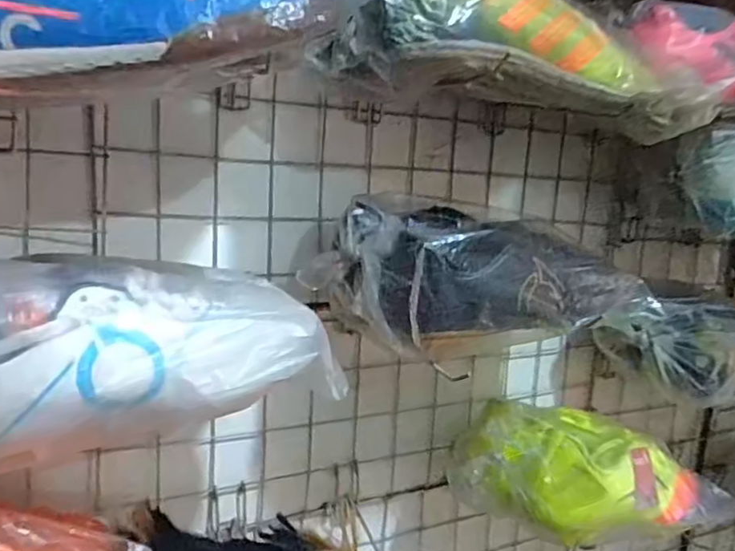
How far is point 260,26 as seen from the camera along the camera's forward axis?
32.0 cm

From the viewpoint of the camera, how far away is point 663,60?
546 mm

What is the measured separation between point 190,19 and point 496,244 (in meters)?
0.280

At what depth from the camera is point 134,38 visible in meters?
0.311

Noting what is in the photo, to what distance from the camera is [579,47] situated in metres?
0.481

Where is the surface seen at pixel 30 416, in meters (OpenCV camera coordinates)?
(-0.179, 0.075, 0.338)

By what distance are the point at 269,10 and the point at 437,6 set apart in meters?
0.153

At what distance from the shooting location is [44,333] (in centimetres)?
33.4

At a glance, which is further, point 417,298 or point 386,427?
point 386,427

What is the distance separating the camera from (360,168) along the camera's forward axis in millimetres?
623

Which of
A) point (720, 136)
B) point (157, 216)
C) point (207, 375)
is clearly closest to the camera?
point (207, 375)

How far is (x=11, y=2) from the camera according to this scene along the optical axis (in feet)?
0.990

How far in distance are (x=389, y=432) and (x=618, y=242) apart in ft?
1.239

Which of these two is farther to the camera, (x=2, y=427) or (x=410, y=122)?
(x=410, y=122)

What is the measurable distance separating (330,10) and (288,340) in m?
0.235

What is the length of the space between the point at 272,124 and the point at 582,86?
263mm

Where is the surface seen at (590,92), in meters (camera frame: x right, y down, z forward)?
(0.170, -0.139, 0.489)

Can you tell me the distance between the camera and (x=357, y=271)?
508 millimetres

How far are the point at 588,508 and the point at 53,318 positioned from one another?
1.580 ft

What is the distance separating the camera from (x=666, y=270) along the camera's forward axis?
0.855 metres

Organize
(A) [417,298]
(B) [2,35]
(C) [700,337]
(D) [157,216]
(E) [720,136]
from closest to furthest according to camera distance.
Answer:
(B) [2,35]
(A) [417,298]
(D) [157,216]
(E) [720,136]
(C) [700,337]

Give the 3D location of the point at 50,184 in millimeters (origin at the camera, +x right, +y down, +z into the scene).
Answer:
(-247, -71, 499)

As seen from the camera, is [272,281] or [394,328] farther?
[272,281]
